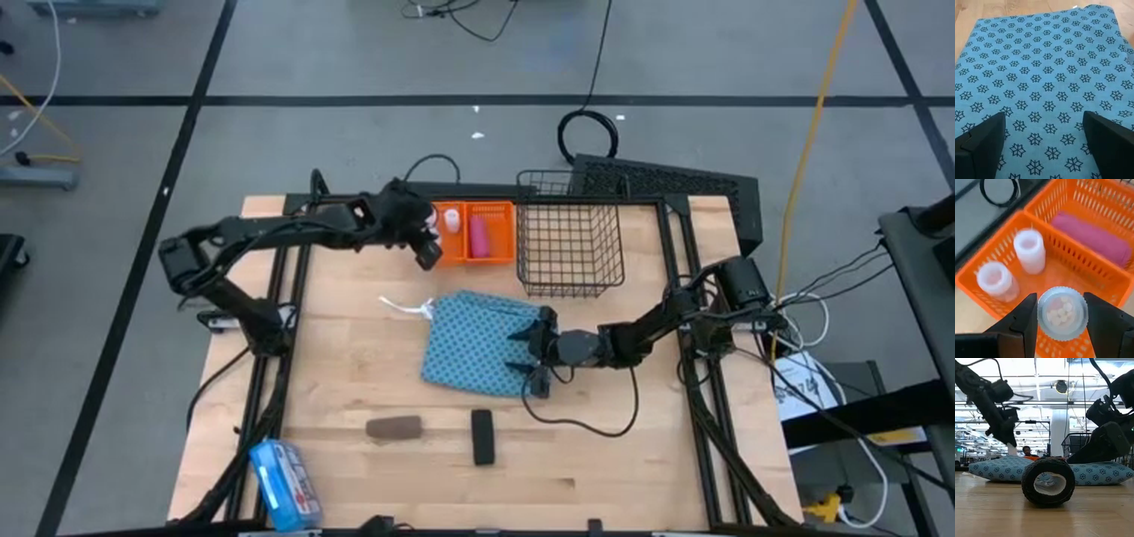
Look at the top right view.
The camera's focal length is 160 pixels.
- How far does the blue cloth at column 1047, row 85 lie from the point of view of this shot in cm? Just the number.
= 13.1
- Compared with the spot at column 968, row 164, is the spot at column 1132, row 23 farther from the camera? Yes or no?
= Yes.
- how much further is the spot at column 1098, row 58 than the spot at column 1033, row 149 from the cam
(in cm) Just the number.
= 5.3
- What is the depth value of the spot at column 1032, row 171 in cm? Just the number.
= 8.8
